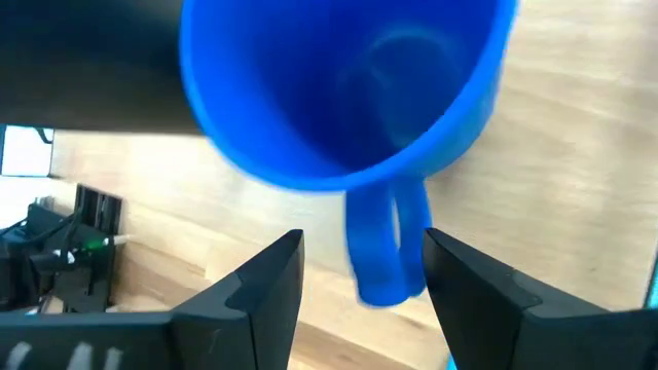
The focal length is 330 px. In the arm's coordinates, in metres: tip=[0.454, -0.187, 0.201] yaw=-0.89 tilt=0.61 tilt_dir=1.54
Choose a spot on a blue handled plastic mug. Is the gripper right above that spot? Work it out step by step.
Blue handled plastic mug: pixel (341, 87)
Where the gripper would land: (366, 242)
Error right in the image ≈ -0.031 m
Error up in the image ≈ 0.069 m
Image right, in the arm's axes = (cos(yaw), sin(yaw)) = (cos(-0.89), sin(-0.89)) = (0.629, -0.777)
Image up, in the arm's axes = (-sin(yaw), cos(yaw)) = (0.777, 0.629)
Move = error right × image right + error up × image up = -0.031 × (0.629, -0.777) + 0.069 × (0.777, 0.629) = (0.034, 0.067) m
New position = tip + move = (0.454, -0.187) + (0.034, 0.067) = (0.488, -0.120) m
Distance to move = √(0.034² + 0.067²) = 0.075 m
Lined up (within 0.02 m)? 0.075 ≥ 0.02, so no
